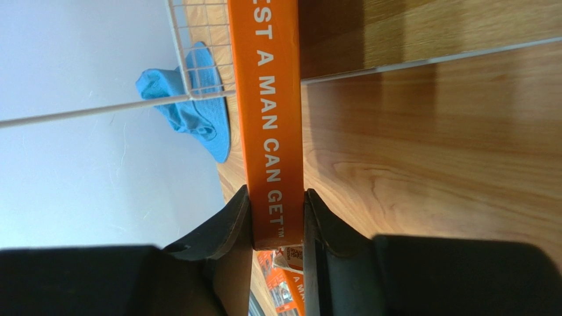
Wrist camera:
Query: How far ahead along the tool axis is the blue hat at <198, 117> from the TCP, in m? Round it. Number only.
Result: 0.27
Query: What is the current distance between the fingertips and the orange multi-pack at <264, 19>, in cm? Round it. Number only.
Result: 8
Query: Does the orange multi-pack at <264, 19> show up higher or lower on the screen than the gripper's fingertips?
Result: higher
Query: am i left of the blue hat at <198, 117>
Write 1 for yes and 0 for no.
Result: 0
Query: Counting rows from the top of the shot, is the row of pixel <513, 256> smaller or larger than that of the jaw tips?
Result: larger
